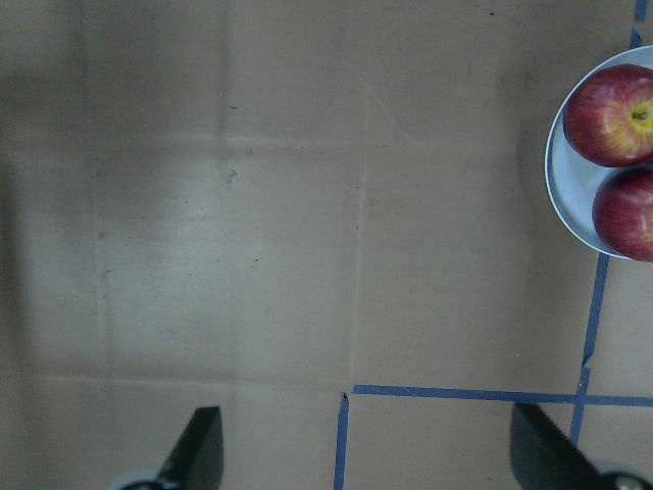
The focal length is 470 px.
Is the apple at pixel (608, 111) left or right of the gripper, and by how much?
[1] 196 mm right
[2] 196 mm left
[1] 196 mm right
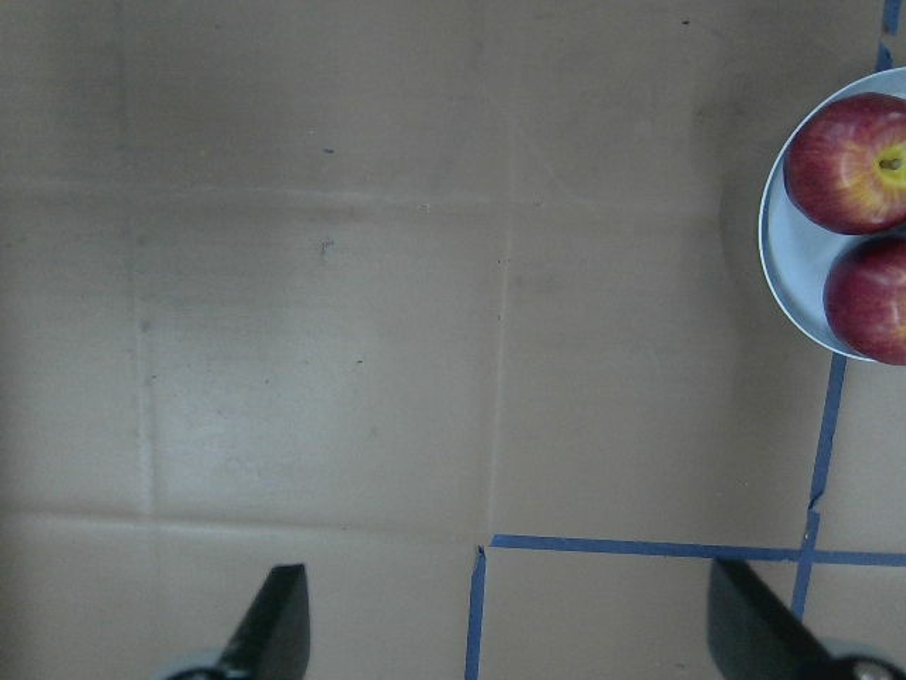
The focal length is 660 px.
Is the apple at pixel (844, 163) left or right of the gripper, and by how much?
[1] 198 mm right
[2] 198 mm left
[1] 198 mm right
